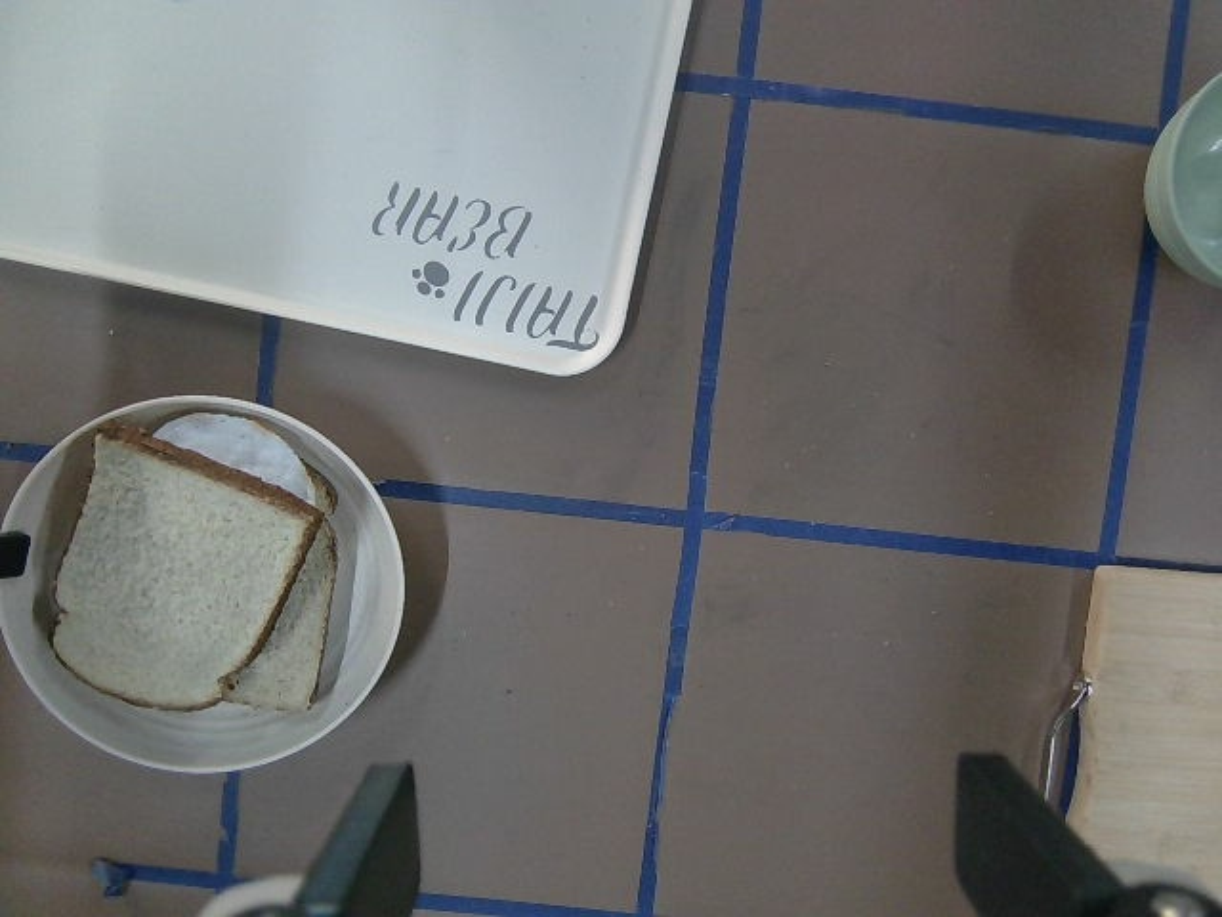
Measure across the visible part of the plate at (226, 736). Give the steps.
Actual size ≈ 20.4 cm
Edge pixels: (202, 396), (202, 772)
Size in pixels = 772 − 396 = 376 px
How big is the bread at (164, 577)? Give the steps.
Actual size ≈ 11.4 cm
Edge pixels: (71, 539), (274, 623)
Size in pixels = √((274 − 71)² + (623 − 539)²) = 220 px
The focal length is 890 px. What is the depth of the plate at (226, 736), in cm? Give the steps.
Depth = focal length × actual size / size in pixels = 890 × 20.4 / 376 = 48.3 cm
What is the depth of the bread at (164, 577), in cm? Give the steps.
Depth = focal length × actual size / size in pixels = 890 × 11.4 / 220 = 46.1 cm
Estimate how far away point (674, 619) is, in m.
0.505
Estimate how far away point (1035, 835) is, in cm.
11.8
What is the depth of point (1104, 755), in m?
0.498
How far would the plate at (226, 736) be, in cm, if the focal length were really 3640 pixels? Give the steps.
Depth = focal length × actual size / size in pixels = 3640 × 20.4 / 376 = 197.5 cm
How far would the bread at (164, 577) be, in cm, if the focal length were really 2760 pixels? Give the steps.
Depth = focal length × actual size / size in pixels = 2760 × 11.4 / 220 = 143.0 cm
